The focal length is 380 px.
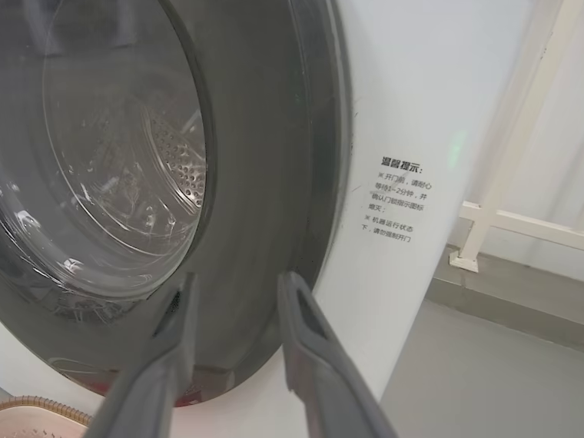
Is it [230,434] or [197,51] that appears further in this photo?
[230,434]

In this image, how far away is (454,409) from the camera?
0.729 metres

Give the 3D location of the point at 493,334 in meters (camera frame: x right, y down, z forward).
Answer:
(0.456, 0.266, 0.952)

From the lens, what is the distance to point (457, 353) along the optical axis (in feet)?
2.846

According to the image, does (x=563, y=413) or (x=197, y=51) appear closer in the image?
(x=197, y=51)

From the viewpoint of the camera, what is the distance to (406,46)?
193 millimetres

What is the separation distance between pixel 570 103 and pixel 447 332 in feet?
1.920

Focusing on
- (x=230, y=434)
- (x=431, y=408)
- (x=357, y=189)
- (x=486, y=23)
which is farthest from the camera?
(x=431, y=408)

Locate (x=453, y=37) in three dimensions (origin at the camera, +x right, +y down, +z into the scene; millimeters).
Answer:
(73, -84, 186)

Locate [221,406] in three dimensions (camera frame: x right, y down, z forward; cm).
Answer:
(-6.3, 16.8, 33.1)

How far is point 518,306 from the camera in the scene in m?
0.982

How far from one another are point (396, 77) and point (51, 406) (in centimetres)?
48.8

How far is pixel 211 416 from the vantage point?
1.116ft

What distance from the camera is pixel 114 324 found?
32.5 centimetres

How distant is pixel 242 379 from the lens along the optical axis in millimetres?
255

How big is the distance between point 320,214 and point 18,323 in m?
0.367

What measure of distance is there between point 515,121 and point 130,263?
896mm

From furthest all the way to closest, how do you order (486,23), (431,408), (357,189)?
(431,408) > (357,189) > (486,23)

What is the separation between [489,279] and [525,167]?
0.288 m

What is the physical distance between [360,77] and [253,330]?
0.523 ft

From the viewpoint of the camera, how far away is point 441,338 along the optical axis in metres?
0.893

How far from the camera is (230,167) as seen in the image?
21.6 centimetres

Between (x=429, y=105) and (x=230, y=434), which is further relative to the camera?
(x=230, y=434)
